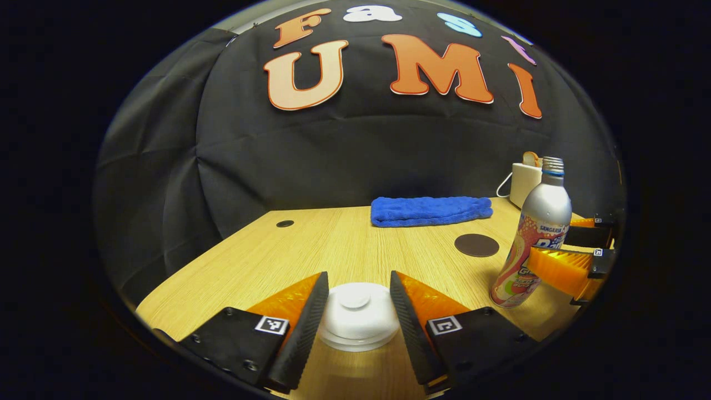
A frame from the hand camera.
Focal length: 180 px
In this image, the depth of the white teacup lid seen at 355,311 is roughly 116mm.
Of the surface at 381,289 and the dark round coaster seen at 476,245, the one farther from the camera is the dark round coaster seen at 476,245.
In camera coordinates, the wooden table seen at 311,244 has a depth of 390mm.
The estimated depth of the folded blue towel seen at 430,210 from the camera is 447mm.
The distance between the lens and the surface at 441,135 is 476mm.
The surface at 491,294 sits 162mm from the camera.
